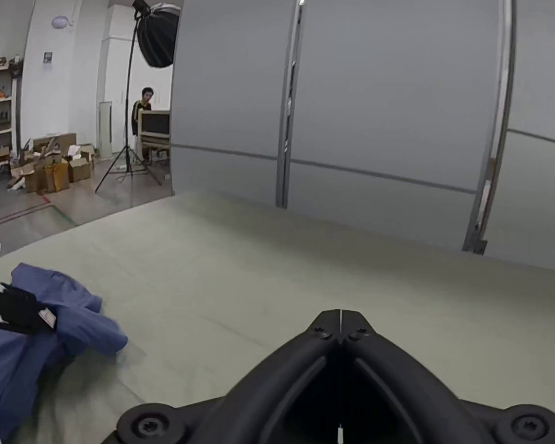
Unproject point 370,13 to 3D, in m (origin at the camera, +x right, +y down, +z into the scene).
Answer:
(0.382, -0.969, 0.983)

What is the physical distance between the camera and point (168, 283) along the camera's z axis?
60.2 cm

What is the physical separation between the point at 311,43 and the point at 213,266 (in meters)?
1.15

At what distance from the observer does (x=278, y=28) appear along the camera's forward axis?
122.6 centimetres

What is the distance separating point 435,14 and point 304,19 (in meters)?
0.66

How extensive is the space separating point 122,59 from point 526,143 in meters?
6.55

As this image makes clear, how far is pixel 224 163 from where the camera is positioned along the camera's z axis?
166.9 centimetres

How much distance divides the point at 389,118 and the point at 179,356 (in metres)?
1.17

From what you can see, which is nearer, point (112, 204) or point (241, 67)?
point (241, 67)

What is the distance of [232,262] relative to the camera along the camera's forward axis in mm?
697

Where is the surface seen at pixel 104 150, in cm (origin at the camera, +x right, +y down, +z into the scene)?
(-337.8, -124.8, 460.0)

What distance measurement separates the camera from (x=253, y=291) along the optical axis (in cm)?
59.2

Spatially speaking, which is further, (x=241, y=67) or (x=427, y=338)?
(x=241, y=67)

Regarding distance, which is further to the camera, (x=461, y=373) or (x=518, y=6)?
(x=518, y=6)

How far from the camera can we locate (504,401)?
0.878 feet

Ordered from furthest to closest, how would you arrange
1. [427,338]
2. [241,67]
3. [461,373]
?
[241,67]
[427,338]
[461,373]

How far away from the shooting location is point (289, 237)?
851 mm

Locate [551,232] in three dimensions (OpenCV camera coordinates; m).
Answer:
(1.219, 0.078, 0.813)

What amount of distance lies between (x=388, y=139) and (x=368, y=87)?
268 mm

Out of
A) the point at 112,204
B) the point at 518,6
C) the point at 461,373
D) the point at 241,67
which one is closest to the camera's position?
the point at 461,373

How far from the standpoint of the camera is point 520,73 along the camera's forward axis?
711 millimetres

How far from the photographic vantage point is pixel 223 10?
137.0 centimetres

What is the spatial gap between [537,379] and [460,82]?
44.28 inches
